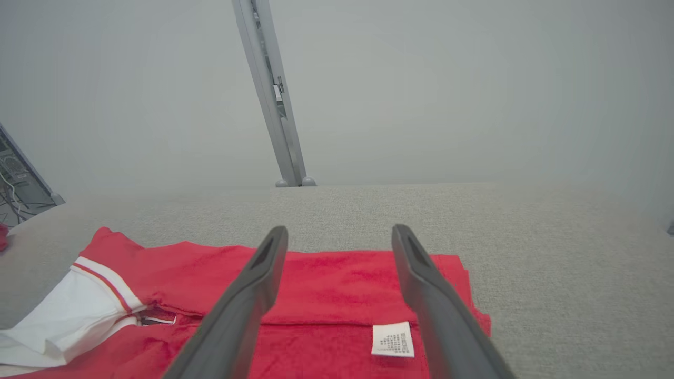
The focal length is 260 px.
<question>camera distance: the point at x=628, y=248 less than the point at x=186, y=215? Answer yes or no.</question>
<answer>Yes.</answer>
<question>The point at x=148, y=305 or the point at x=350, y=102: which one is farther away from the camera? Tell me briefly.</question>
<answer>Looks like the point at x=350, y=102.</answer>
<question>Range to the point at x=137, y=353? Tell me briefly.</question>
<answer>Somewhere near 183 mm.</answer>
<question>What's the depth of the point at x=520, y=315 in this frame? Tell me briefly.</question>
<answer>Roughly 201 mm.</answer>
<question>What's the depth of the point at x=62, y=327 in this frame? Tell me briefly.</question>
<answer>201 mm or so.</answer>
